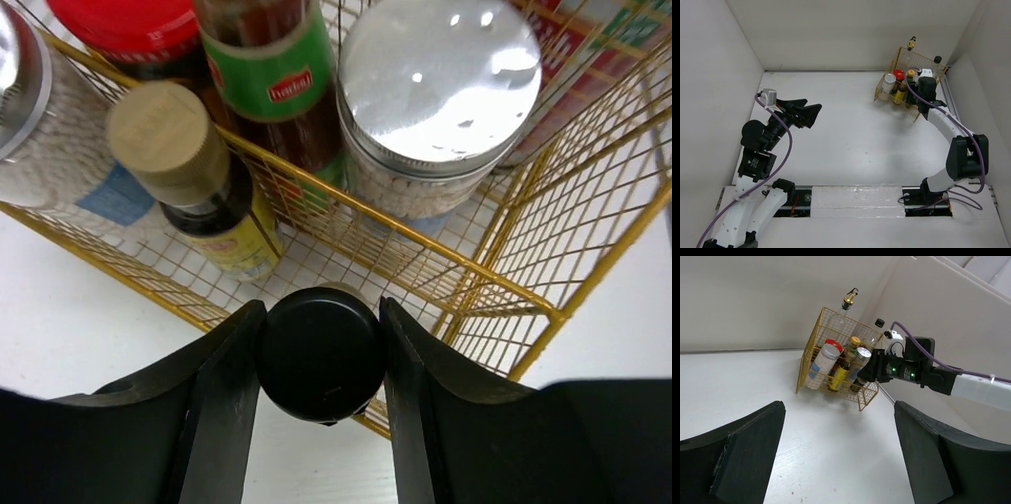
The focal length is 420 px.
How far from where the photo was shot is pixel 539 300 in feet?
0.452

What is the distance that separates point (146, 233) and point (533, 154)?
0.224 m

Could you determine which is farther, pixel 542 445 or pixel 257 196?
pixel 257 196

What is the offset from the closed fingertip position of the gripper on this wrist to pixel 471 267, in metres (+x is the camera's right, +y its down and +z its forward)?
(0.051, -0.015, -0.006)

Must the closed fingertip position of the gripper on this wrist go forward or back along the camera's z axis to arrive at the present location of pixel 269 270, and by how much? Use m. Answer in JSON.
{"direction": "forward", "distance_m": 0.090}

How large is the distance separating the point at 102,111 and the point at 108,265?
0.210 feet

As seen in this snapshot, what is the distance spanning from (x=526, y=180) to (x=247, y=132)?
197mm

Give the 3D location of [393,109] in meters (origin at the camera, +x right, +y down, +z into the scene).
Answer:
(0.015, -0.040, 0.115)

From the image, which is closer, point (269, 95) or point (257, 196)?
point (269, 95)

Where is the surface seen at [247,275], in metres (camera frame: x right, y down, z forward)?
(-0.049, 0.011, 0.223)

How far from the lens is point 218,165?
5.04 inches

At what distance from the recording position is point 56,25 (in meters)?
0.321

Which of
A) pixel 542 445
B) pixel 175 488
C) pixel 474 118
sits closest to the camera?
pixel 542 445

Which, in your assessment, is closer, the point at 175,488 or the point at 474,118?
the point at 175,488

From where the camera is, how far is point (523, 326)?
286mm

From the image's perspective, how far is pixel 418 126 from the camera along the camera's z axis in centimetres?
11.4

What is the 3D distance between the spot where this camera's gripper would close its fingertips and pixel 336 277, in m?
0.145

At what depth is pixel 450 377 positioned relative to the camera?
7.8cm

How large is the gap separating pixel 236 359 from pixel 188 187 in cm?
5.4

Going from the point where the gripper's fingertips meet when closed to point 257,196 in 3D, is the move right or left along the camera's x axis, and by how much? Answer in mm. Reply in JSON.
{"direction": "left", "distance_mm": 27}

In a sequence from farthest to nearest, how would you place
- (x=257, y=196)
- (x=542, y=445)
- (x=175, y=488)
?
(x=257, y=196) > (x=175, y=488) > (x=542, y=445)

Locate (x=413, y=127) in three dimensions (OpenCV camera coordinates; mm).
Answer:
(21, -35, 114)

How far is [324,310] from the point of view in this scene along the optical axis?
0.126m

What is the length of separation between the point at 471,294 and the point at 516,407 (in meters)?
0.227

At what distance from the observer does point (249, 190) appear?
0.519ft

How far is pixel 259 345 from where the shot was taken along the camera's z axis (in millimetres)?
125

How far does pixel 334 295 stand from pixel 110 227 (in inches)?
5.64
